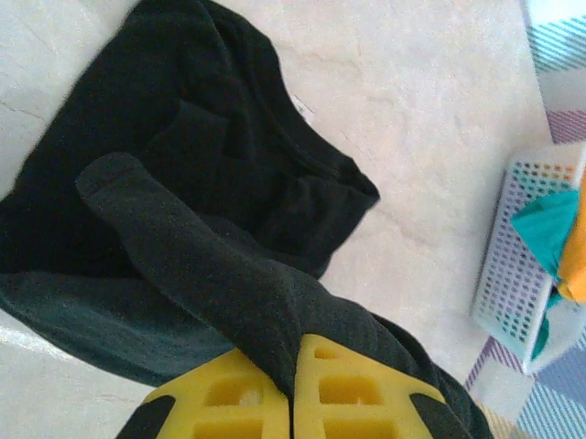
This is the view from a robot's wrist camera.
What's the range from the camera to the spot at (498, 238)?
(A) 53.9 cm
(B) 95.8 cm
A

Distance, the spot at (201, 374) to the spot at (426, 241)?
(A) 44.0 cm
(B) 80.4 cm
A

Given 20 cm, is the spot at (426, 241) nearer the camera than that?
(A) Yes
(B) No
B

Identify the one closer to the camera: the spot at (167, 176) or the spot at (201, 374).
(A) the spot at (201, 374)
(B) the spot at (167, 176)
A

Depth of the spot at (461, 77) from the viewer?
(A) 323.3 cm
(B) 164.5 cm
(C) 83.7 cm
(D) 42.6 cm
D

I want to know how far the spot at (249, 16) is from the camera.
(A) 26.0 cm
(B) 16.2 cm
A

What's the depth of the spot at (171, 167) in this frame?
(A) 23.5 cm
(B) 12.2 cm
A

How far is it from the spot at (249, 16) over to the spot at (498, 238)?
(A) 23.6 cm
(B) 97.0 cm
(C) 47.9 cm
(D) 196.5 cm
C

